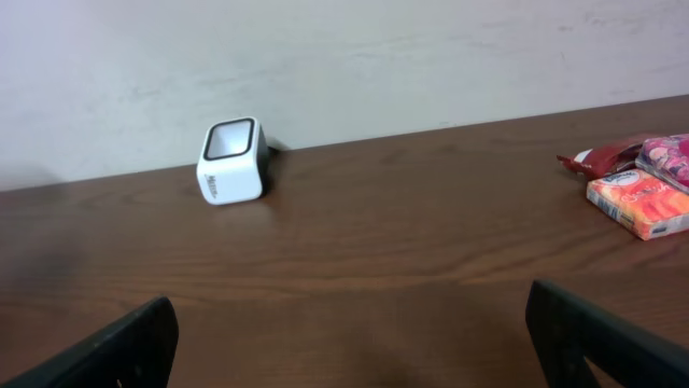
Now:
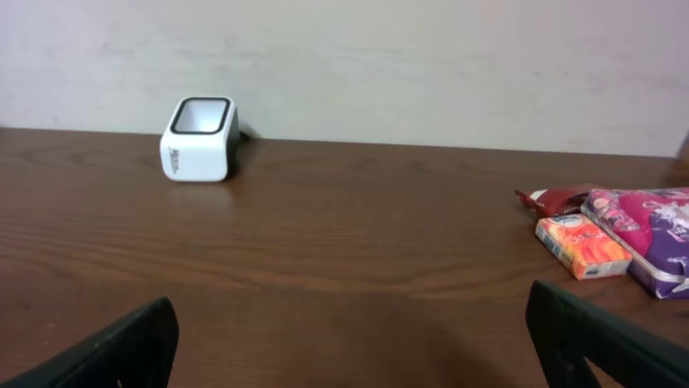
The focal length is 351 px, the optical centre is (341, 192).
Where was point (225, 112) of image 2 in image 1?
[251, 131]
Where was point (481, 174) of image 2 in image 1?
[518, 145]
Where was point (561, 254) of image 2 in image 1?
[620, 216]
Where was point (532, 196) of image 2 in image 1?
[576, 159]
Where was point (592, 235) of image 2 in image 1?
[653, 190]
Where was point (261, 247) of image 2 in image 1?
[303, 255]
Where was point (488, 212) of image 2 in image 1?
[531, 184]
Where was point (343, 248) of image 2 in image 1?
[384, 244]
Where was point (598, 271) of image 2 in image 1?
[666, 227]
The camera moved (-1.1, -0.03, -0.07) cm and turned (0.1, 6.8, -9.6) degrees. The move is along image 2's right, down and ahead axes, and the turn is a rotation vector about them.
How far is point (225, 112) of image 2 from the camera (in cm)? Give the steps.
In image 1: (251, 131)
Lens distortion: small
With the camera's turn undone = (251, 131) rotated by (-0.1, -6.8, 9.6) degrees = (217, 111)
Parallax in x = 217 - 225 = -8 px, too small to triangulate
Depth ≈ 49.6 cm
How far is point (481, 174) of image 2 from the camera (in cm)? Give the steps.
In image 1: (518, 145)
Lens distortion: small
With the camera's turn undone = (518, 145) rotated by (-0.1, -6.8, 9.6) degrees = (474, 173)
Parallax in x = 474 - 481 = -7 px, too small to triangulate
Depth ≈ 53.4 cm
